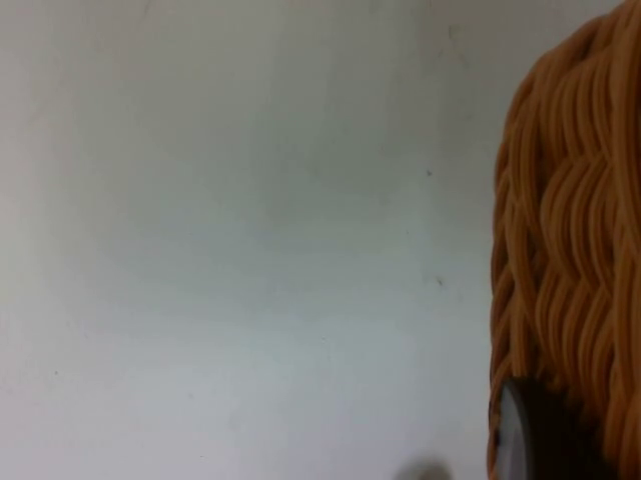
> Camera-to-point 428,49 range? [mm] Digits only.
315
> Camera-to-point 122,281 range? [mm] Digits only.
261
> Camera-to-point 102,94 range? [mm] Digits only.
250
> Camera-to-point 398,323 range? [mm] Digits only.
324
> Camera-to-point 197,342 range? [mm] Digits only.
278
